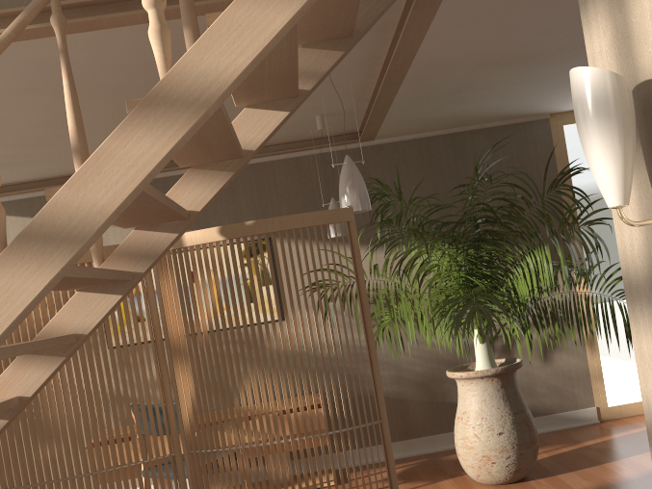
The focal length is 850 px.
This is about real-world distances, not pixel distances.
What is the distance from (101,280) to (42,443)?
82 cm

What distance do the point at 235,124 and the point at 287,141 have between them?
354 centimetres

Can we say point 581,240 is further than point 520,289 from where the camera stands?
No

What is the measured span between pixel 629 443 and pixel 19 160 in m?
4.40

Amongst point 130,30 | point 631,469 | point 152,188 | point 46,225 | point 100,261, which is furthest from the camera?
point 631,469

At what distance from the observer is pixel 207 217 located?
6445mm

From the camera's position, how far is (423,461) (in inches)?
241

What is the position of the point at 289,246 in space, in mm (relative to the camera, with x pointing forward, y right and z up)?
(3001, -127, -9)

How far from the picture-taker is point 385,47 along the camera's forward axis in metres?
4.22

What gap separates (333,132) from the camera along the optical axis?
6.31 m

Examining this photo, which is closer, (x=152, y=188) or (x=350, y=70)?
(x=152, y=188)

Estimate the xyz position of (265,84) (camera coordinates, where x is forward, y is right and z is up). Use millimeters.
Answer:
(2610, -181, 481)

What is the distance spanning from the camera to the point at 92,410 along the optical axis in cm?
299

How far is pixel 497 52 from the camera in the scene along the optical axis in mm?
4341

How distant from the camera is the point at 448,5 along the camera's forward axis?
3.44 metres

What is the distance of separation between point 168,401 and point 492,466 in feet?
8.48

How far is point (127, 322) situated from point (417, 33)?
1780 millimetres

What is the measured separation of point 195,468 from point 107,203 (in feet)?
4.90

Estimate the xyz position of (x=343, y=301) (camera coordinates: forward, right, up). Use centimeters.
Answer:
(546, 11, -37)

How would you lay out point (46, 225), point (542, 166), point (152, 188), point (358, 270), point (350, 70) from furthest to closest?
1. point (542, 166)
2. point (350, 70)
3. point (358, 270)
4. point (152, 188)
5. point (46, 225)

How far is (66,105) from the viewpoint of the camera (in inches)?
112

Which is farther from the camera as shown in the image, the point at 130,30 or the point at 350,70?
the point at 350,70

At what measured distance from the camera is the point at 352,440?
6.39m
